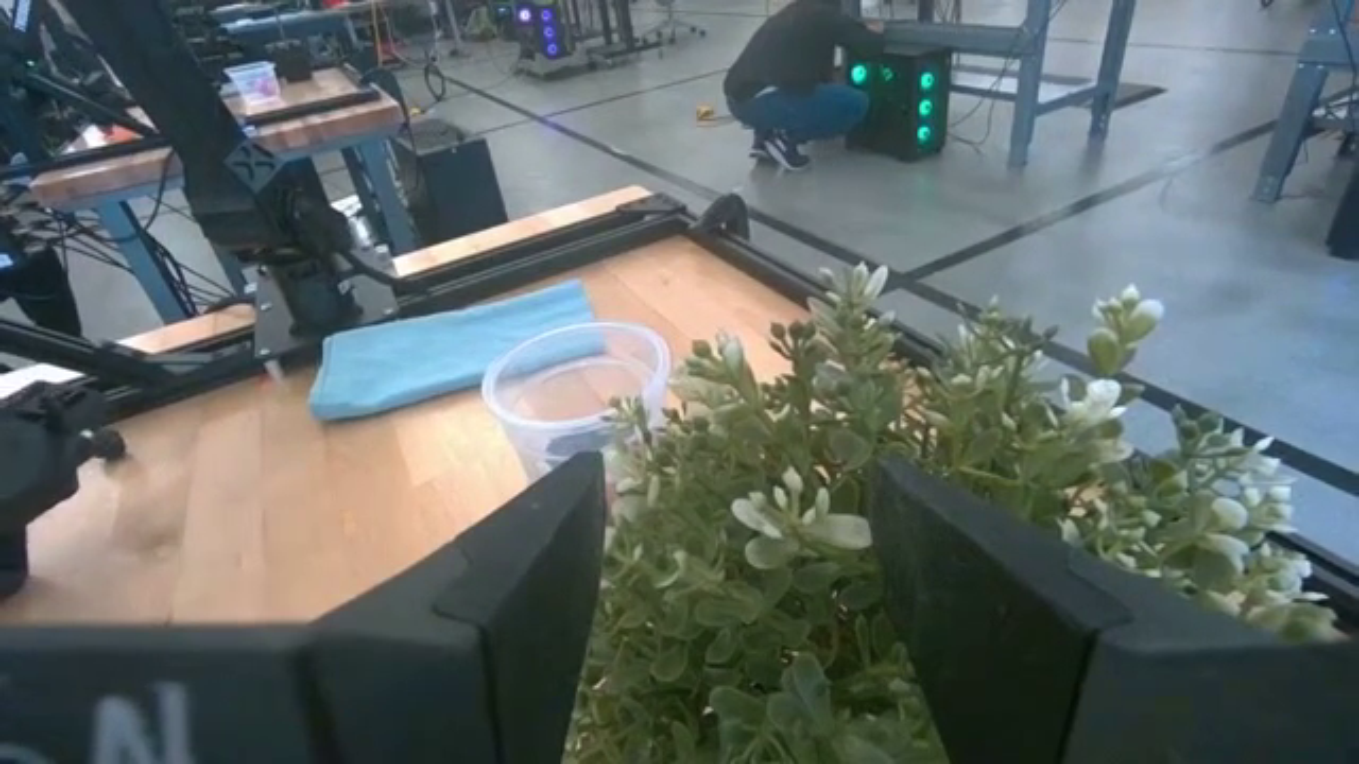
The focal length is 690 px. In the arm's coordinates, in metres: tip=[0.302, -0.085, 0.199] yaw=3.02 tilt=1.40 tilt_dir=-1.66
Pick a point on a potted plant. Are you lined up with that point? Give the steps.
Potted plant: pixel (803, 523)
Where the gripper would land if lowered straight down: (751, 538)
Error right in the picture ≈ 0.009 m
Error up in the picture ≈ 0.002 m
Picture right, in the arm's axes = (cos(yaw), sin(yaw)) = (cos(3.02), sin(3.02)) = (-0.993, 0.121)
Picture up, in the arm's axes = (-sin(yaw), cos(yaw)) = (-0.121, -0.993)
Move = error right · picture right + error up · picture up = 0.009 · (-0.993, 0.121) + 0.002 · (-0.121, -0.993) = (-0.009, -0.001) m
Target = tip + move = (0.302, -0.085) + (-0.009, -0.001) = (0.293, -0.086) m
Length of the move = √((-0.009)² + (-0.001)²) = 0.009 m
Lined up (within 0.02 m)? 0.009 < 0.02, so yes
